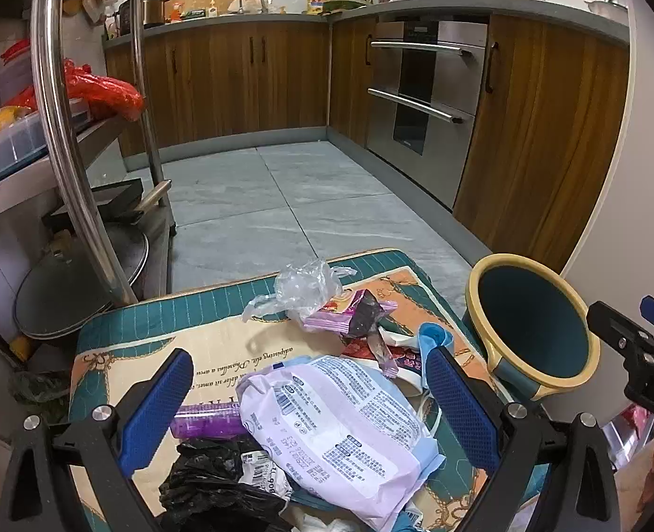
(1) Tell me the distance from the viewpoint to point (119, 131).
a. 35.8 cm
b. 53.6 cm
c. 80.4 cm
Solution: a. 35.8 cm
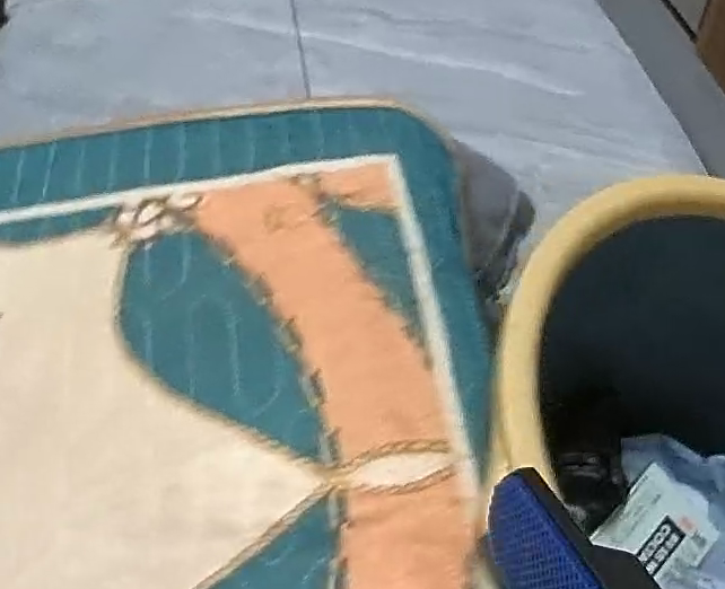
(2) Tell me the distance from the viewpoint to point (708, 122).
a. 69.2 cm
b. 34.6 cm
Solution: a. 69.2 cm
